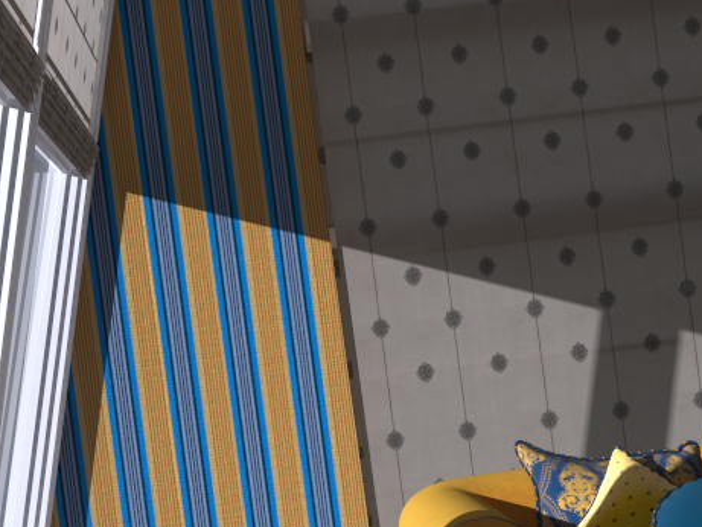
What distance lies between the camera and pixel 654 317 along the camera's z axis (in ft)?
18.9

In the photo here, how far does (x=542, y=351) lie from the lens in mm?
5724

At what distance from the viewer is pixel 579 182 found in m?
5.79

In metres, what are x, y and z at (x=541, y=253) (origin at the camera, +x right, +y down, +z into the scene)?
(0.80, -0.04, 5.76)

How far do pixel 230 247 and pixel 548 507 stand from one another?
2.05 metres

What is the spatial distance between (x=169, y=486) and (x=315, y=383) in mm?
743

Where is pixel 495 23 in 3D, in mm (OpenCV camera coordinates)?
(608, -1007, 5820)

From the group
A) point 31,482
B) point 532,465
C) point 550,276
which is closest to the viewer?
point 532,465

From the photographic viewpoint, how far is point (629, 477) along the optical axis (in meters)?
3.96

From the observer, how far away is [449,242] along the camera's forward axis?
18.8 feet

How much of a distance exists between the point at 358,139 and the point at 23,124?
194cm

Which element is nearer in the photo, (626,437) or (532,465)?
(532,465)

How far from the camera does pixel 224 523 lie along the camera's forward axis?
18.2 ft

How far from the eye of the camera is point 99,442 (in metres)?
5.52

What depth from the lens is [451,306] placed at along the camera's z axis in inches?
225

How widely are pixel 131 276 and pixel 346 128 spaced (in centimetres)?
109

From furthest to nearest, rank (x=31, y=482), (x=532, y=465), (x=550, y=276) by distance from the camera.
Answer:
(x=550, y=276)
(x=31, y=482)
(x=532, y=465)

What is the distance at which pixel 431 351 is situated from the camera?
18.7 ft

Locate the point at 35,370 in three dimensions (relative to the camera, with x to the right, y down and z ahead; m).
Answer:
(-1.28, 0.43, 5.41)

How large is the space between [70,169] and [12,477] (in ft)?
22.7

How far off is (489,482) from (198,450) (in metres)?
1.60

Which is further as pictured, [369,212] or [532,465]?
[369,212]
